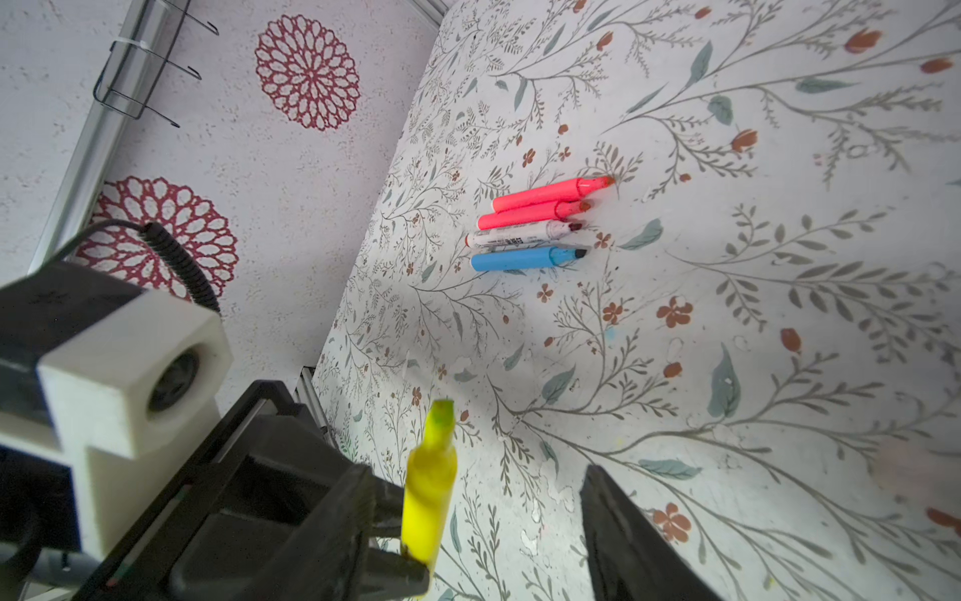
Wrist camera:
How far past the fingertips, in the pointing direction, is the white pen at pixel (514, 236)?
20.9cm
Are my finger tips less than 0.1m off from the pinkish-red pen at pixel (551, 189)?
nope
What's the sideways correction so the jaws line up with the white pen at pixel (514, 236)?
right by 3.5cm
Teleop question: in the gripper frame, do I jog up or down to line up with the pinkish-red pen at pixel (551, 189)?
up
